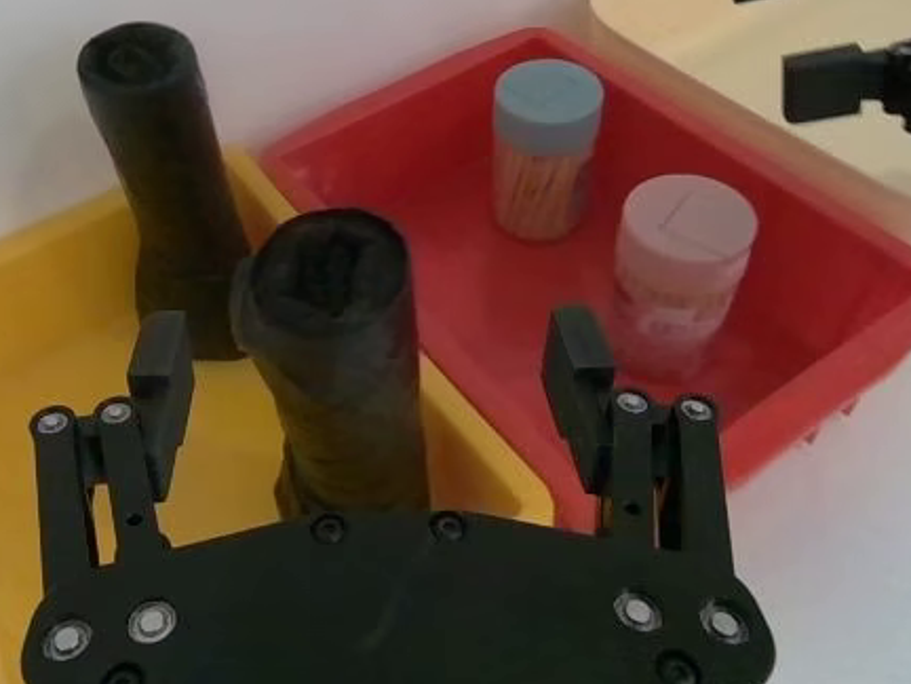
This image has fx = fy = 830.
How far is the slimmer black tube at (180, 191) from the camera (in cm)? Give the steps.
Physical size ≈ 4.0 cm
Opposite edges: (130, 204), (228, 179)
Apparent size = √((228 - 130)² + (204 - 179)²) = 101 px
Distance from the camera = focal length × physical size / apparent size = 830 × 4.0 / 101 = 32.9 cm
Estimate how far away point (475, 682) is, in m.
0.10
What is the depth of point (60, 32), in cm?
33.1
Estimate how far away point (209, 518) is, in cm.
33.6
